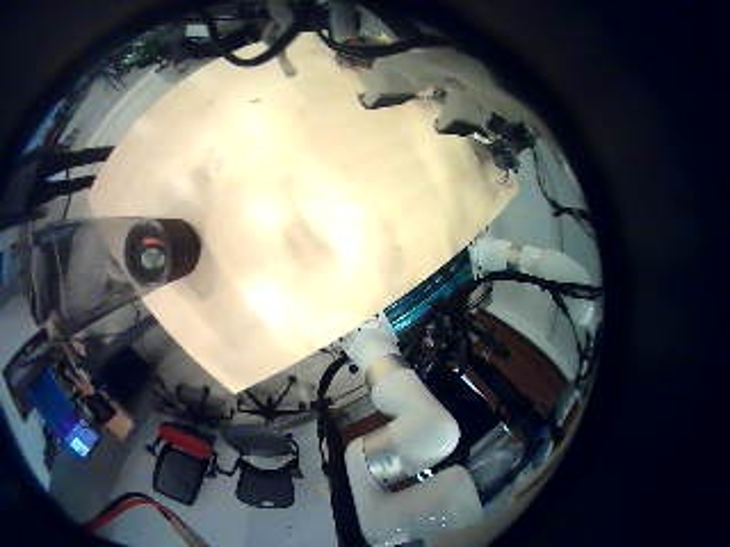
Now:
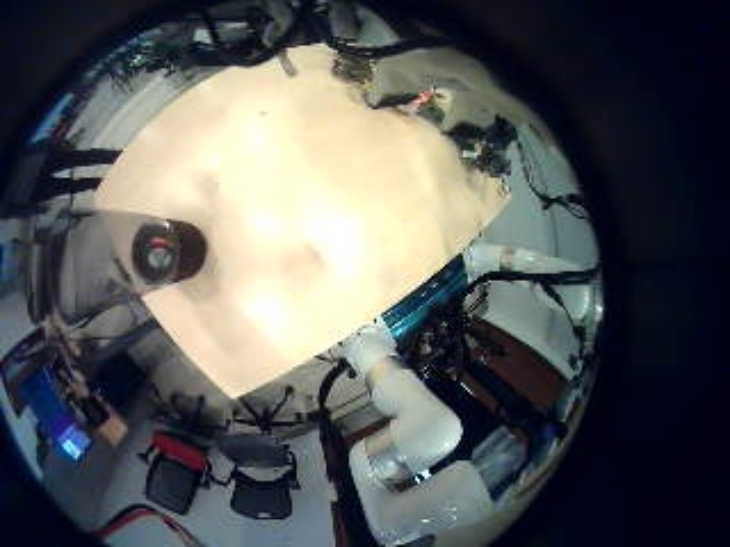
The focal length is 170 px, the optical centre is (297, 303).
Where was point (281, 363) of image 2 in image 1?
[280, 360]
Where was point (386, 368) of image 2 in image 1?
[386, 366]
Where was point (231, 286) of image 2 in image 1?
[229, 283]
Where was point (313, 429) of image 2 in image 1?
[315, 420]
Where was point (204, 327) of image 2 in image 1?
[203, 324]
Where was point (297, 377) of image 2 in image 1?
[299, 367]
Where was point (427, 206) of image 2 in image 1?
[433, 198]
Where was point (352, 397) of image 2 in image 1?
[355, 386]
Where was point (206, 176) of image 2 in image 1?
[201, 171]
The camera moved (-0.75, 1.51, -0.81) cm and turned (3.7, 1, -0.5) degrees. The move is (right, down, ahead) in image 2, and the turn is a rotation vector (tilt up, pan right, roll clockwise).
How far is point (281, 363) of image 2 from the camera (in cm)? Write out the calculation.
Same point in image 1: (280, 360)
Lens distortion: small
Corrected for the turn = (280, 360) rotated by (-3.7, -1, 0.5) degrees = (276, 372)
Shift in y = 372 − 363 = 9 px, too small to triangulate
Depth by eye ≈ 38.6 cm
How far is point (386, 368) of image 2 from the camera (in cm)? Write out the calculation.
Same point in image 1: (386, 366)
Lens distortion: too large to triangulate
Depth by eye ≈ 28.8 cm
